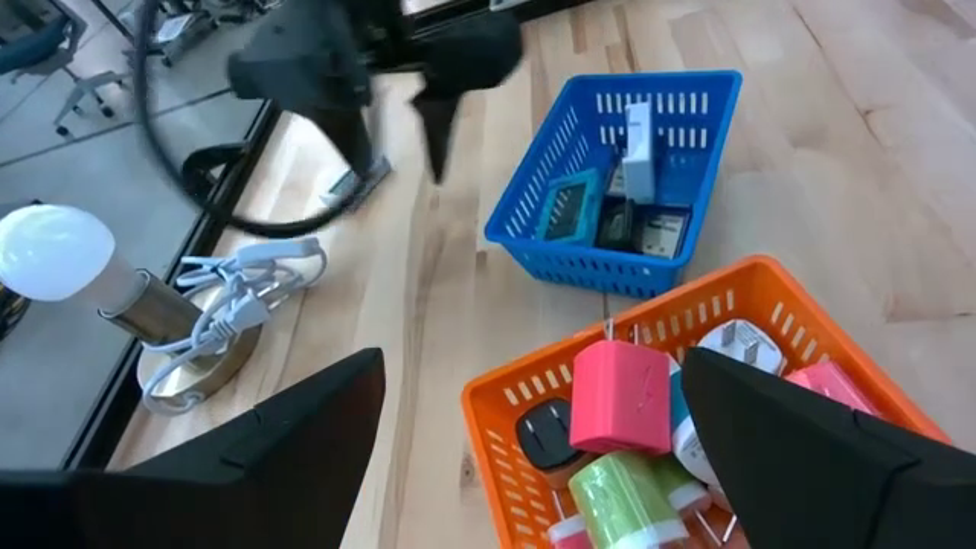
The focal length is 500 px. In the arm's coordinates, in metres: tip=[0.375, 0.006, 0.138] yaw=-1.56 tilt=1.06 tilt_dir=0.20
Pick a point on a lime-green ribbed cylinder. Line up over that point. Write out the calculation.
Lime-green ribbed cylinder: pixel (629, 499)
Going straight down, the gripper lands at: (602, 483)
Gap right in the picture ≈ 0.008 m
Gap up in the picture ≈ -0.006 m
Picture right, in the arm's axes = (cos(yaw), sin(yaw)) = (cos(-1.56), sin(-1.56)) = (0.011, -1.000)
Picture up, in the arm's axes = (-sin(yaw), cos(yaw)) = (1.000, 0.011)
Move = gap right × picture right + gap up × picture up = 0.008 × (0.011, -1.000) + (-0.006) × (1.000, 0.011) = (-0.006, -0.008) m
Target = tip + move = (0.375, 0.006) + (-0.006, -0.008) = (0.369, -0.002) m
Length of the move = √((-0.006)² + (-0.008)²) = 0.010 m
Already lined up (within 0.02 m)? 0.010 < 0.02, so yes
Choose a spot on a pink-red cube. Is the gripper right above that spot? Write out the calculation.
Pink-red cube: pixel (619, 400)
Going straight down, the gripper lands at: (602, 483)
Gap right in the picture ≈ 0.011 m
Gap up in the picture ≈ 0.027 m
Picture right, in the arm's axes = (cos(yaw), sin(yaw)) = (cos(-1.56), sin(-1.56)) = (0.011, -1.000)
Picture up, in the arm's axes = (-sin(yaw), cos(yaw)) = (1.000, 0.011)
Move = gap right × picture right + gap up × picture up = 0.011 × (0.011, -1.000) + 0.027 × (1.000, 0.011) = (0.027, -0.011) m
Target = tip + move = (0.375, 0.006) + (0.027, -0.011) = (0.402, -0.005) m
Length of the move = √(0.027² + (-0.011)²) = 0.029 m
Lined up (within 0.02 m)? 0.029 ≥ 0.02, so no
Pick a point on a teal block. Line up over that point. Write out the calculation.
Teal block: pixel (569, 212)
Going straight down, the gripper lands at: (602, 483)
Gap right in the picture ≈ -0.001 m
Gap up in the picture ≈ 0.170 m
Picture right, in the arm's axes = (cos(yaw), sin(yaw)) = (cos(-1.56), sin(-1.56)) = (0.011, -1.000)
Picture up, in the arm's axes = (-sin(yaw), cos(yaw)) = (1.000, 0.011)
Move = gap right × picture right + gap up × picture up = -0.001 × (0.011, -1.000) + 0.170 × (1.000, 0.011) = (0.170, 0.003) m
Target = tip + move = (0.375, 0.006) + (0.170, 0.003) = (0.545, 0.009) m
Length of the move = √(0.170² + 0.003²) = 0.170 m
Already lined up (within 0.02 m)? 0.170 ≥ 0.02, so no
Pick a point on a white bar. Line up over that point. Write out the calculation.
White bar: pixel (636, 130)
Going straight down, the gripper lands at: (602, 483)
Gap right in the picture ≈ 0.048 m
Gap up in the picture ≈ 0.209 m
Picture right, in the arm's axes = (cos(yaw), sin(yaw)) = (cos(-1.56), sin(-1.56)) = (0.011, -1.000)
Picture up, in the arm's axes = (-sin(yaw), cos(yaw)) = (1.000, 0.011)
Move = gap right × picture right + gap up × picture up = 0.048 × (0.011, -1.000) + 0.209 × (1.000, 0.011) = (0.210, -0.046) m
Target = tip + move = (0.375, 0.006) + (0.210, -0.046) = (0.585, -0.040) m
Length of the move = √(0.210² + (-0.046)²) = 0.215 m
Already lined up (within 0.02 m)? 0.215 ≥ 0.02, so no
